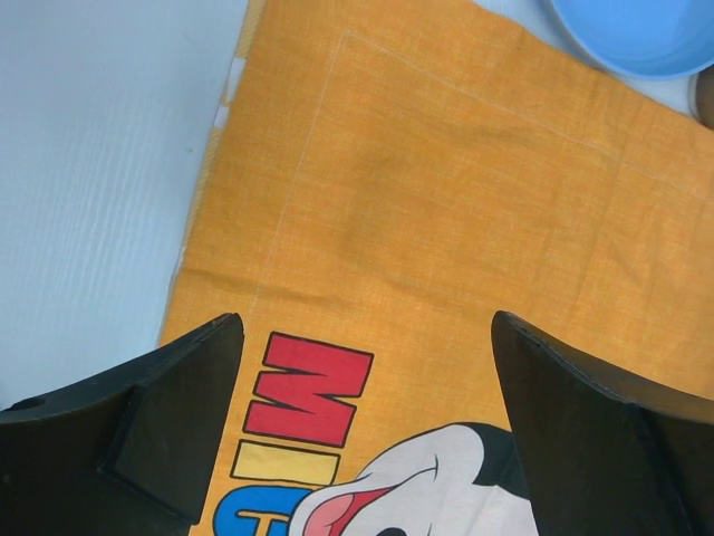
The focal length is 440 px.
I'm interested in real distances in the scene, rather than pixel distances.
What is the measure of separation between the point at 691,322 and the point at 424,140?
286 mm

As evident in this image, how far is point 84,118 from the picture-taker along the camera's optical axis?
9.24 inches

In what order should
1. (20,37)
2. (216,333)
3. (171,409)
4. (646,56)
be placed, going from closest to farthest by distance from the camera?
(171,409)
(216,333)
(20,37)
(646,56)

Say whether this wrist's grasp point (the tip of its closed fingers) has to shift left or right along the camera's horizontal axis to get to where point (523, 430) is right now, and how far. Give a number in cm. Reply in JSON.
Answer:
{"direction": "right", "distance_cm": 4.4}

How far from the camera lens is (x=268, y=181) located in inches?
10.37

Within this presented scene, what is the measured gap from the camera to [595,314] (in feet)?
1.120

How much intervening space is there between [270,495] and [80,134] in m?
0.264

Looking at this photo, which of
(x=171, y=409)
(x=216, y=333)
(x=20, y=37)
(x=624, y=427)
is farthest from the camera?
(x=20, y=37)

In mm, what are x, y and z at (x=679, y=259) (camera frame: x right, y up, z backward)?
(258, 7, -350)

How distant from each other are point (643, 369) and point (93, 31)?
0.457 metres

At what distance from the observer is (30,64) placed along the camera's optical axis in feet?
0.735

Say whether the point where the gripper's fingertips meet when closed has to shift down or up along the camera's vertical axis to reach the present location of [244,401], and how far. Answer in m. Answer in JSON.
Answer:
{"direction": "down", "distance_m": 0.070}

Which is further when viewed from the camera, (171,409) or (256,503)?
(256,503)

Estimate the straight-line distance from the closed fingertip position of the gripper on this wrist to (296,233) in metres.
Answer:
0.138

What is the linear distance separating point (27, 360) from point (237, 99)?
0.647 feet

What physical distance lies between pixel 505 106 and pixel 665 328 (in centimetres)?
23.6

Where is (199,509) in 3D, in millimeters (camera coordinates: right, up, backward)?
(-43, -63, -113)

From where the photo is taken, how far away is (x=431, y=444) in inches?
13.13

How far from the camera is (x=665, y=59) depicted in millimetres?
297

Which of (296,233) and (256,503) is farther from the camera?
(256,503)

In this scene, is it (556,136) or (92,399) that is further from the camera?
(556,136)

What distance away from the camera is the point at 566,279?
0.328m

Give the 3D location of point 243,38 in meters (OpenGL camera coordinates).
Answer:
(-0.067, 0.130, -0.244)

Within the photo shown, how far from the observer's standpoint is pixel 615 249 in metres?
0.333

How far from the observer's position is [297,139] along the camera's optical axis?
0.262 m

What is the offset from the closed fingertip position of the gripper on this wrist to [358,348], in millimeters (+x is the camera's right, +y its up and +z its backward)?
(-4, -36, -152)

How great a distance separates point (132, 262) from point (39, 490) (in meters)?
0.218
